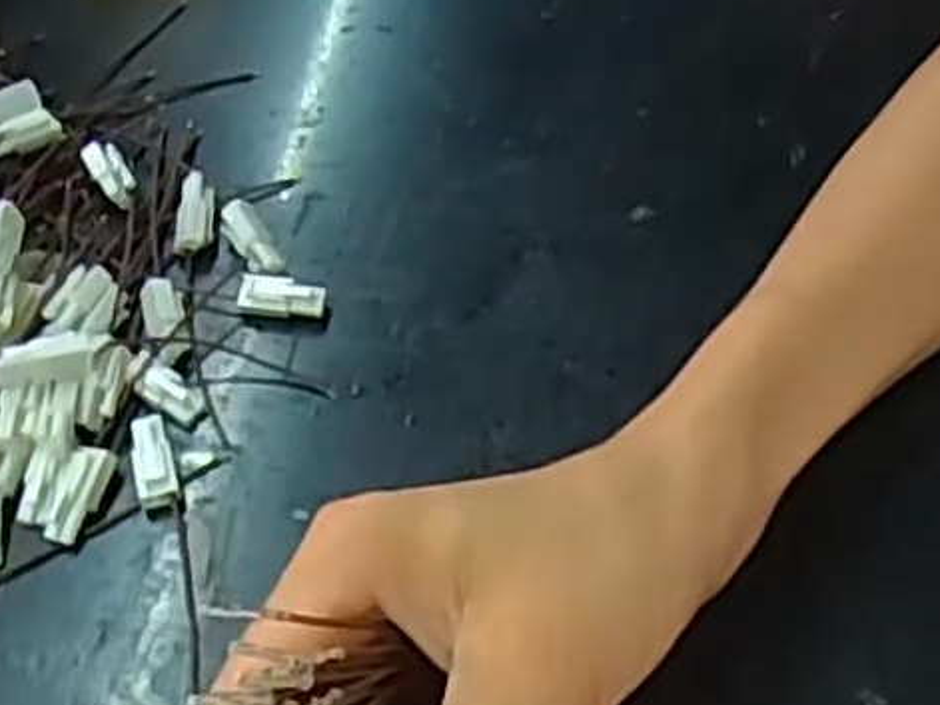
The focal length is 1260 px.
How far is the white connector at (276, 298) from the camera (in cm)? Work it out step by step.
Edges: (236, 295), (327, 303)
Physical size ~ 2.7 cm
Size in the image = sqrt((327 - 236)**2 + (303 - 295)**2) = 91 px
Distance from the camera = focal length * physical size / size in the image = 1260 * 2.7 / 91 = 37.4 cm
